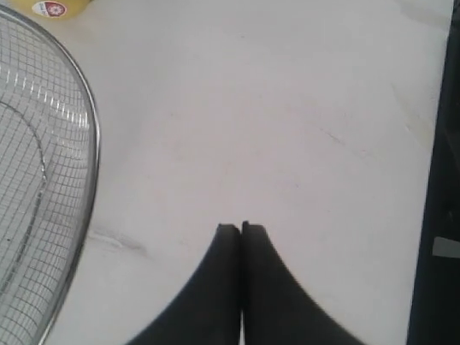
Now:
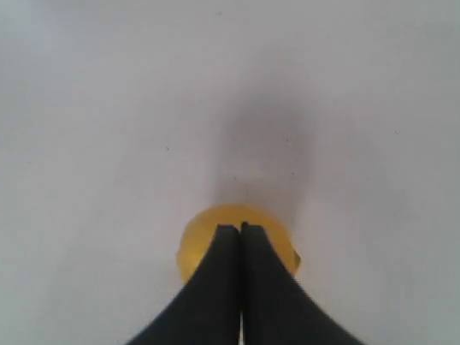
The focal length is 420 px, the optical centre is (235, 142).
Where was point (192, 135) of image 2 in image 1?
out of view
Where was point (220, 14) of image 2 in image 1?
out of view
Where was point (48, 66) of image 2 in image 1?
out of view
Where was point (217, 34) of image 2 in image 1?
out of view
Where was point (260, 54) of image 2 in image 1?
out of view
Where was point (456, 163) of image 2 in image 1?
out of view
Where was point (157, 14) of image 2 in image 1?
out of view
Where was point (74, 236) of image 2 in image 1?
out of view
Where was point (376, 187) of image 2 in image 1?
out of view
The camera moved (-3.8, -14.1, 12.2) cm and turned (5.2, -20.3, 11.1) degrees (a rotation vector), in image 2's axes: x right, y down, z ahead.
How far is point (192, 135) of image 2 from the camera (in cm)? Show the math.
Same point in image 1: out of view, so can't triangulate
Depth ≈ 30.5 cm
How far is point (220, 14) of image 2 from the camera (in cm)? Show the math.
Same point in image 1: out of view, so can't triangulate
Depth ≈ 34.1 cm
